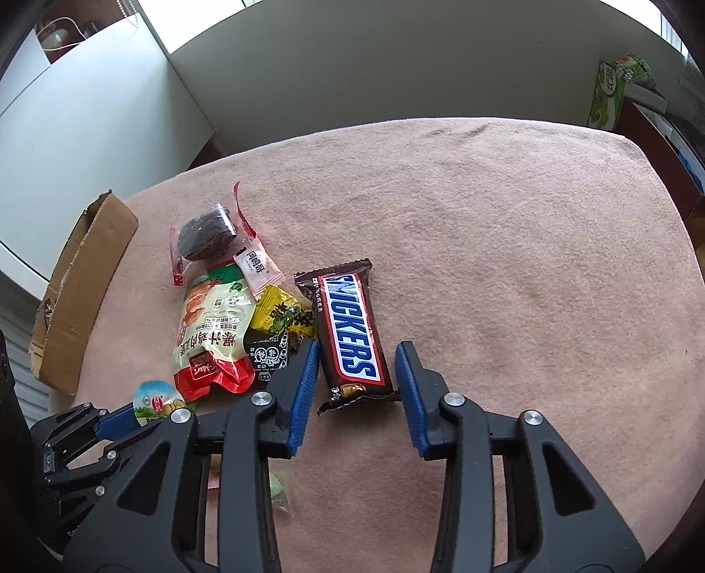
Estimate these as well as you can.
Q1. what is distance of the point at (421, 195) to the camera
A1. About 16.7 centimeters

Q2. For this image, determine the depth of the pink-covered table located at (507, 229).
A2. About 13.9 centimeters

Q3. Who's closer to the camera, the point at (532, 389) or the point at (145, 312)?
A3. The point at (532, 389)

Q4. Quick sanity check: the point at (419, 139) more than 40 centimeters out from the camera? Yes or no?
A4. No

Q5. depth of the point at (454, 311)
A5. About 12.7 centimeters

Q6. The point at (203, 304) — depth?
A6. About 15.7 centimeters

Q7. I want to know how far the point at (247, 390) is from the camera.
A7. About 12.8 centimeters

